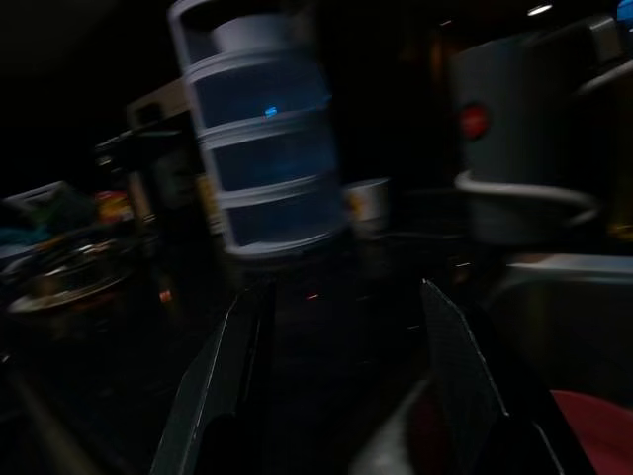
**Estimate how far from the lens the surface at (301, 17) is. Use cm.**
It's roughly 64.9 cm from the lens.

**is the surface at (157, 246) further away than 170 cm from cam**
no

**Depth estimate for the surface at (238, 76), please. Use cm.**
The camera is 65.1 cm from the surface at (238, 76).

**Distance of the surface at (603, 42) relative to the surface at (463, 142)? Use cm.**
16.3 cm

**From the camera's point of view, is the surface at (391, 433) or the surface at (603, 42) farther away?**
The surface at (603, 42), I'd say.

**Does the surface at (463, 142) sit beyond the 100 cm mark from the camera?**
no

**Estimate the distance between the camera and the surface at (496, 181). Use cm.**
About 47.2 cm.

